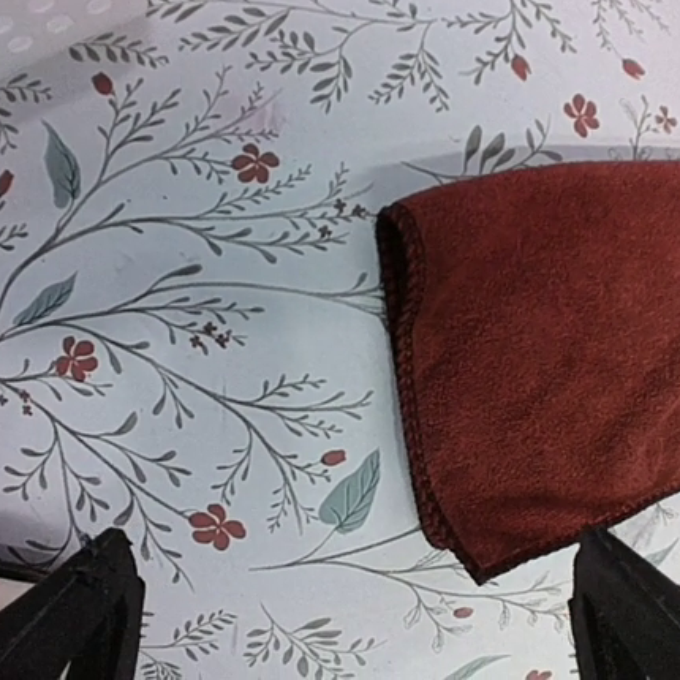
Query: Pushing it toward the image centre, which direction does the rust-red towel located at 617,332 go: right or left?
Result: Left
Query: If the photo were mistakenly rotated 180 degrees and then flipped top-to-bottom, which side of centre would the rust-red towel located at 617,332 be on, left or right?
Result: Left
